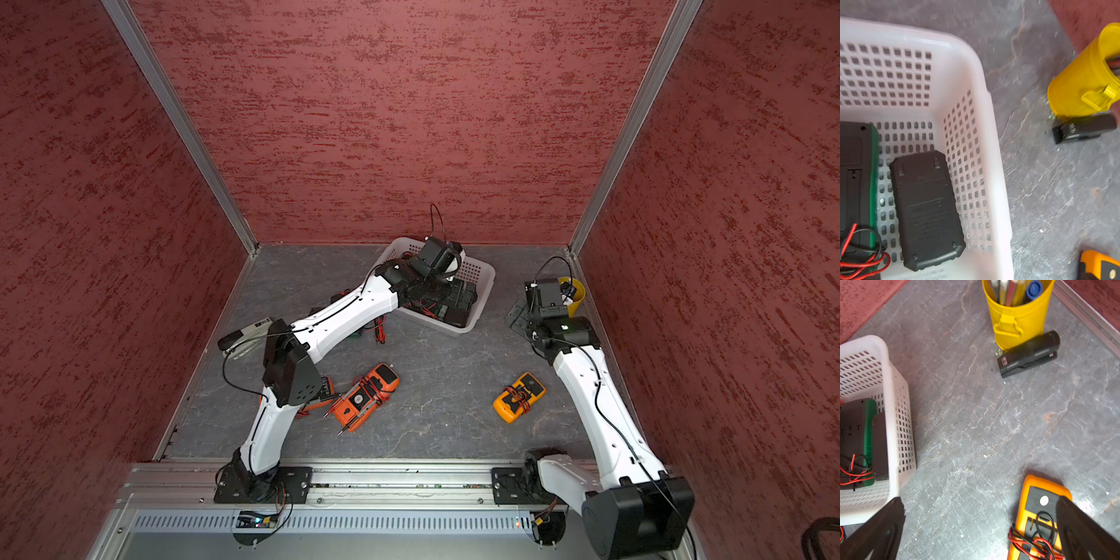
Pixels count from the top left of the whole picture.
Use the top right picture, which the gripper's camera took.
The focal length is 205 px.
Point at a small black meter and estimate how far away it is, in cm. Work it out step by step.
Pixel: (925, 208)
Endpoints: (912, 154), (937, 264)
Span in pixels = √((937 − 912)² + (264 − 154)²) = 113 px
Actual span ≈ 11.6 cm
Depth = focal length × actual span / span in pixels = 205 × 11.6 / 113 = 21.0 cm
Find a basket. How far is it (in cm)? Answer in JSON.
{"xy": [847, 28], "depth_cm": 18.6}
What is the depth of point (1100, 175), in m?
0.376
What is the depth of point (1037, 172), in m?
0.337
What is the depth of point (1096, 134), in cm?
34.9
